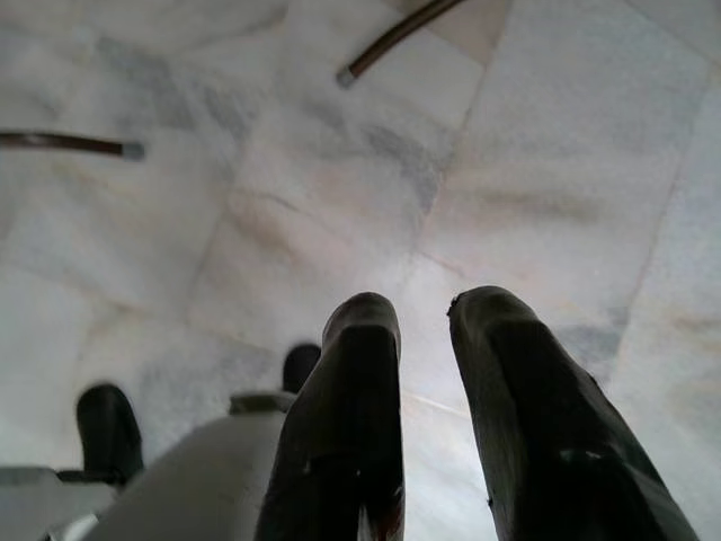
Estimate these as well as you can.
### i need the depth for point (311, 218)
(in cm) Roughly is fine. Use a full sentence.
Seen from the camera, point (311, 218) lies at a depth of 66 cm.

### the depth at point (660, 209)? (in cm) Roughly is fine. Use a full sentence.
Point (660, 209) appears at a camera distance of 69 cm.

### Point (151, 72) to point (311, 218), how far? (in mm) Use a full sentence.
As the crow flies, point (151, 72) to point (311, 218) is 330 mm.

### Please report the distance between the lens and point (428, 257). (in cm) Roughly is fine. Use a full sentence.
Point (428, 257) appears at a camera distance of 66 cm.

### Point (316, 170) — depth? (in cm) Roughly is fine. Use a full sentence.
From the lens, point (316, 170) is about 67 cm away.

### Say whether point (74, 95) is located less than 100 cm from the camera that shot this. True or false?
True.

